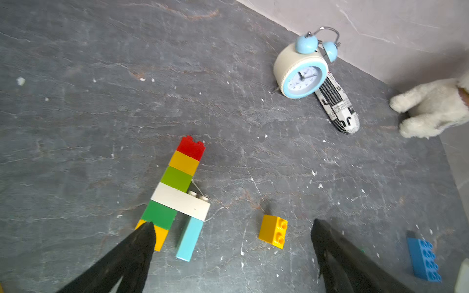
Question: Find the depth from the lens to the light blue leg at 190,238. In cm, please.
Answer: Looks like 17.9 cm.

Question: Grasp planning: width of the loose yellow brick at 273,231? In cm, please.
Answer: Looks like 3.6 cm.

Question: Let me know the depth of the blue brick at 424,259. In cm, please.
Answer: 30.5 cm or so.

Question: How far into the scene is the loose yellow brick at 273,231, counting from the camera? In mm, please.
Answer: 209 mm.

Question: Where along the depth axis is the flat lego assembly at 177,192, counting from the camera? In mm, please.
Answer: Its depth is about 189 mm.

